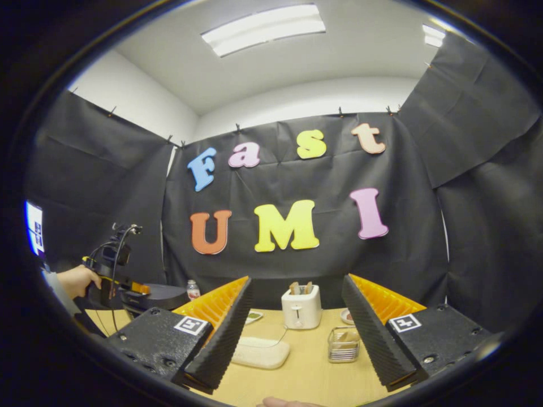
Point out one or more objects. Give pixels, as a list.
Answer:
- worktop (304,378)
- chopstick holder (343,343)

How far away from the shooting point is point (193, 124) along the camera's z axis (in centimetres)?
227.3

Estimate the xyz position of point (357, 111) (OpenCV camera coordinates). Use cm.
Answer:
(74.2, -96.4, 131.9)

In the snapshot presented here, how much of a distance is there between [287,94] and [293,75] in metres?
0.42

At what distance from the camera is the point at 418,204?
0.78 meters

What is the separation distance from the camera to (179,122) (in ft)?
6.63

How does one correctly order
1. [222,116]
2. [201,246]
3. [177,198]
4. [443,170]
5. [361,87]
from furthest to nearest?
[222,116] → [361,87] → [177,198] → [201,246] → [443,170]

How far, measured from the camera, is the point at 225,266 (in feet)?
3.34

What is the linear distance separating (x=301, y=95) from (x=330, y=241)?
1.80 meters

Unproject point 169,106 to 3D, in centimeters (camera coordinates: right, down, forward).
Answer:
(-144.4, -148.2, 184.7)

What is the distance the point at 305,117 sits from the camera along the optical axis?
1307mm

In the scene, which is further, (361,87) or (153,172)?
(361,87)

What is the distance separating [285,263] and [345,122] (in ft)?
3.93

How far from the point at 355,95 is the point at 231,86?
5.242ft

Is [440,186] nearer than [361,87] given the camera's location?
Yes

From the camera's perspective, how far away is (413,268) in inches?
26.82

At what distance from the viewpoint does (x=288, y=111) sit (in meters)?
1.66

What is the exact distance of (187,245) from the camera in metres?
1.12
